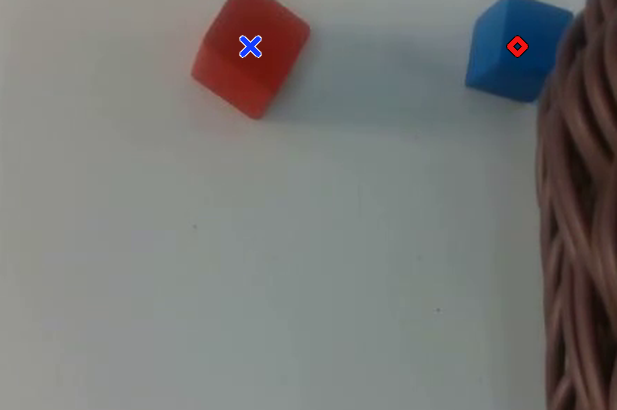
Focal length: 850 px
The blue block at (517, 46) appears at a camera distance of 0.325 m.
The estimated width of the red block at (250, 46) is 0.030 m.
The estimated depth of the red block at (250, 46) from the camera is 0.290 m.
